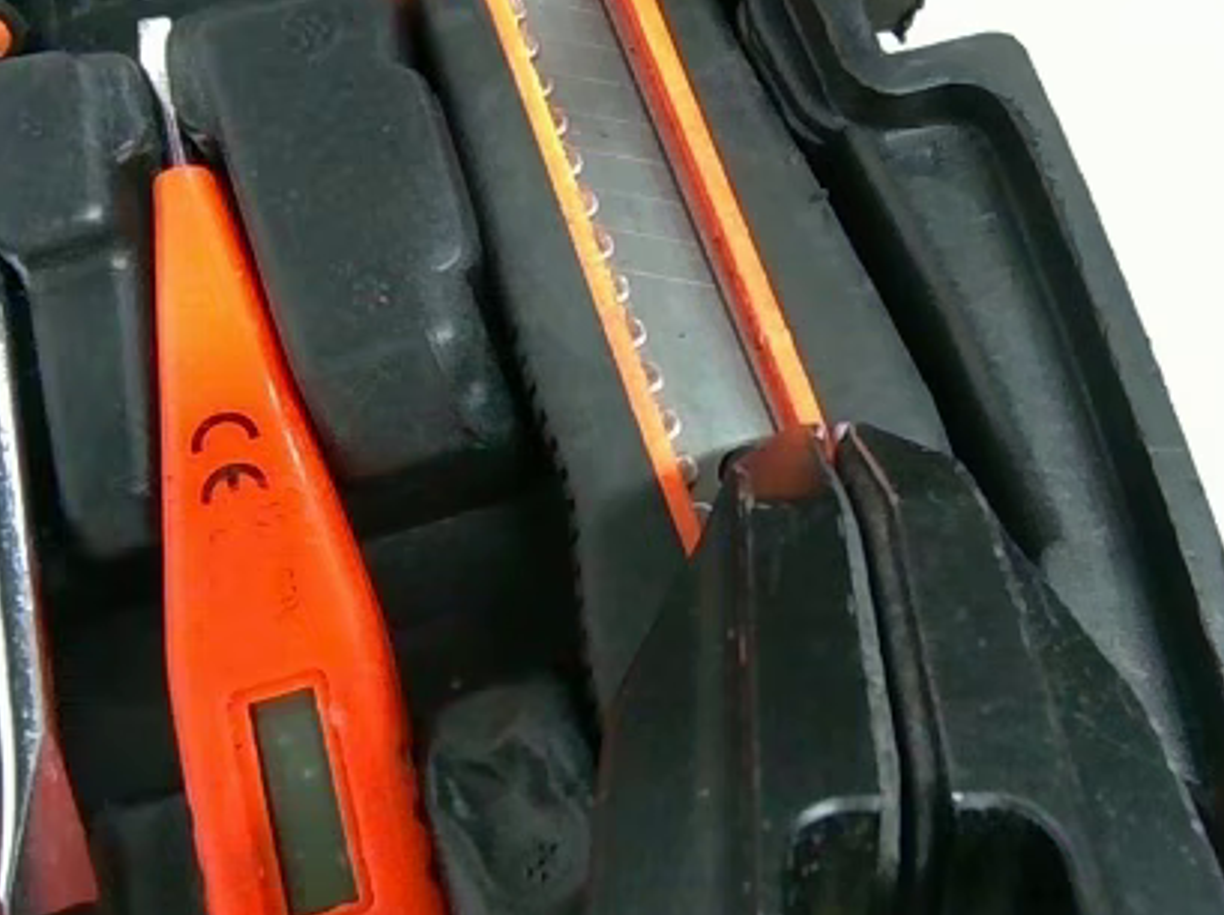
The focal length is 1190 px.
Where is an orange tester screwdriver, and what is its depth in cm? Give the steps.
Location: (261, 671)
Edges: (166, 581), (357, 547)
Apparent size = sqrt((357 - 166)^2 + (581 - 547)^2) = 194 px
True size: about 1.4 cm
Distance from the camera = focal length * true size / apparent size = 1190 * 1.4 / 194 = 8.6 cm
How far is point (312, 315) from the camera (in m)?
0.10
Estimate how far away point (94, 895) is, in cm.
9.0
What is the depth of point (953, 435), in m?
0.10
